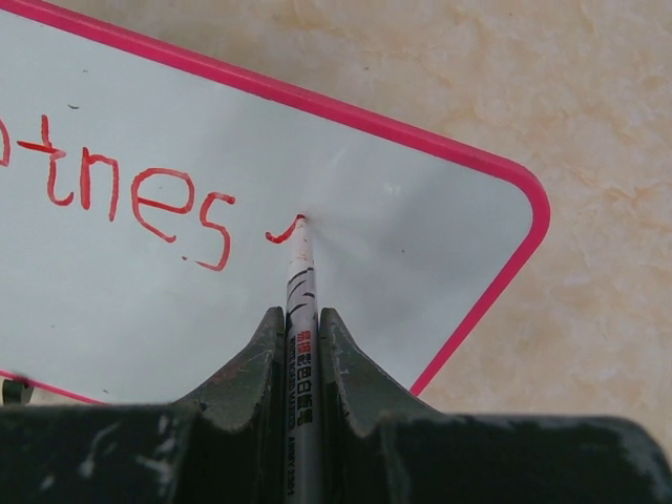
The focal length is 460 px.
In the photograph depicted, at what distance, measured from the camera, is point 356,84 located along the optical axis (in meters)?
0.383

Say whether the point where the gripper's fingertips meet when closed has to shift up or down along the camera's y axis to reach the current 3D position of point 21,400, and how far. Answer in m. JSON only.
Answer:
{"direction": "down", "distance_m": 0.088}

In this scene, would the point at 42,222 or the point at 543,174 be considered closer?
the point at 42,222

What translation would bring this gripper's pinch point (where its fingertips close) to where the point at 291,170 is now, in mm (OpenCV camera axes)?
(-8, -53, 27)

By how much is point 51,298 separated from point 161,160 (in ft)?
0.451

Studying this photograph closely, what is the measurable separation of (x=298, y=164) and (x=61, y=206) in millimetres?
120

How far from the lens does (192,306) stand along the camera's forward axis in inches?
9.39

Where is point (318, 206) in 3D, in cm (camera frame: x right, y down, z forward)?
(-0.7, -1.8, 18.4)

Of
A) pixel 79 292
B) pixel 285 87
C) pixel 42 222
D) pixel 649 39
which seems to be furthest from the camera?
pixel 649 39

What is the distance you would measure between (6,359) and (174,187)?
0.762 ft

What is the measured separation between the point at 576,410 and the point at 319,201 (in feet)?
1.097

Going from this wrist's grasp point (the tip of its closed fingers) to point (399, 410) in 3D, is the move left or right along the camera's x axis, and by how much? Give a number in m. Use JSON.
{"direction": "right", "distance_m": 0.019}

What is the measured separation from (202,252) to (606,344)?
356mm

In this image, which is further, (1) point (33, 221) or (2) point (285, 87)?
(1) point (33, 221)

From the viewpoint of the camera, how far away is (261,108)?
161 millimetres

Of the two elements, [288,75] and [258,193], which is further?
[288,75]

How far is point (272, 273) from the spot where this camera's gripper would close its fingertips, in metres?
0.069

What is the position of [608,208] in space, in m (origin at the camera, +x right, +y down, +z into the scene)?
(0.234, -0.037, 0.396)

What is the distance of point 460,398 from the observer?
0.381m

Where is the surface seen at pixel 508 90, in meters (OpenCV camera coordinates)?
(0.148, -0.138, 0.393)

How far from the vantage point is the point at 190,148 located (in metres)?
0.176

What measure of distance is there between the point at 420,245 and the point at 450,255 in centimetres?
1.4

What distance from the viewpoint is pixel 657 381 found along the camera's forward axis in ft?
1.301

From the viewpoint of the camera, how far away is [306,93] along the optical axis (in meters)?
0.158

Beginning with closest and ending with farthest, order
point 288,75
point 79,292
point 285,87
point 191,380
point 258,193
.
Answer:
point 285,87, point 258,193, point 79,292, point 191,380, point 288,75

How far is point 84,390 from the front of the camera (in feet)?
1.058

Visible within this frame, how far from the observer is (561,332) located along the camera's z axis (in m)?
0.390
